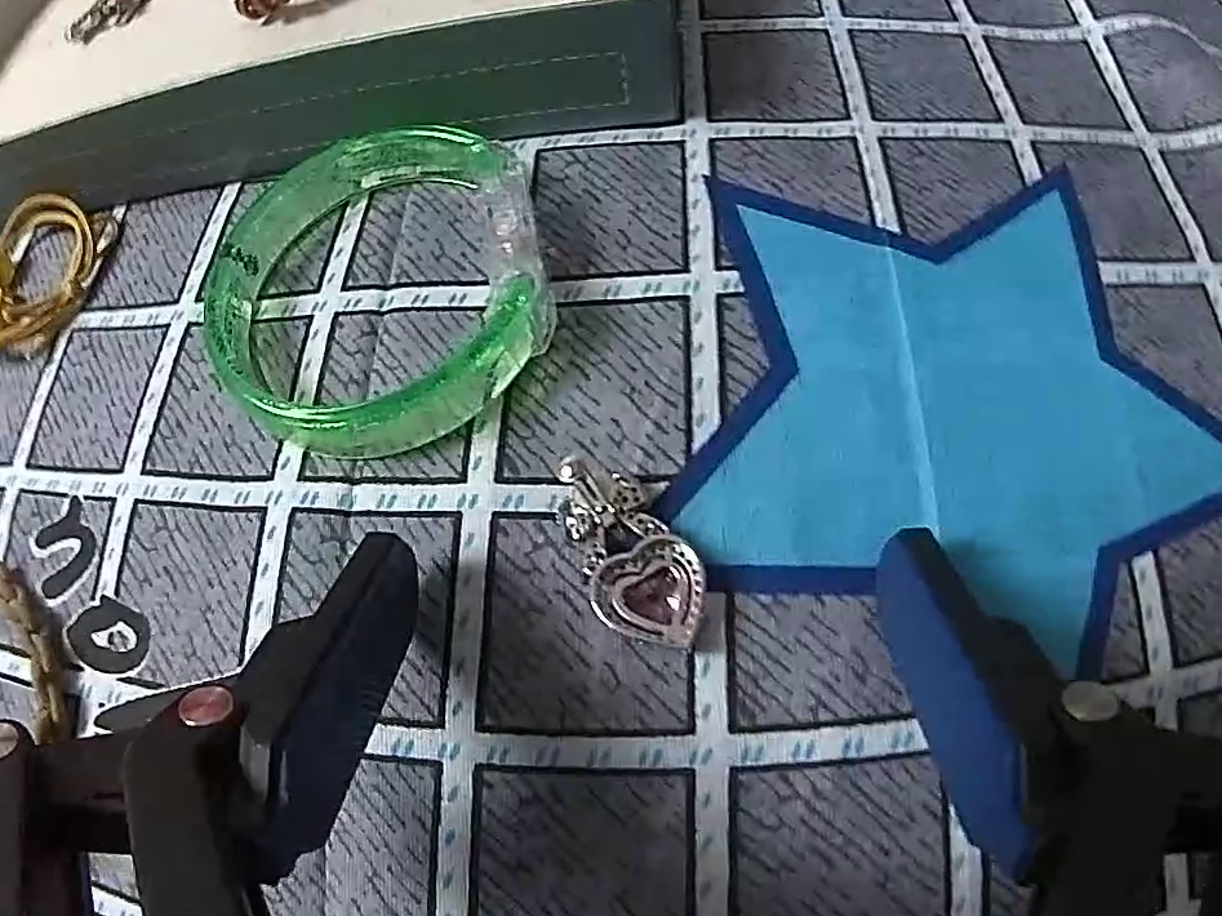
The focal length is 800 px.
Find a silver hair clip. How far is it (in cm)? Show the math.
Position in the image: (647, 582)
Edge pixels: (583, 569), (677, 535)
Size in the image = √((677 - 583)² + (569 - 535)²) = 100 px
Physical size ≈ 1.6 cm
Depth = focal length · physical size / size in the image = 800 · 1.6 / 100 = 12.8 cm
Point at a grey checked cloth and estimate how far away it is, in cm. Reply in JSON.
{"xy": [625, 892], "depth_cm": 9.8}
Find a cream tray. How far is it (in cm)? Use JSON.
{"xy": [552, 30], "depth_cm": 15.3}
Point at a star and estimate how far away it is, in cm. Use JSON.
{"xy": [955, 385], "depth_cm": 13.9}
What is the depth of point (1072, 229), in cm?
15.7
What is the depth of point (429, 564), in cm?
12.7
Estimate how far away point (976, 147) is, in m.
0.171
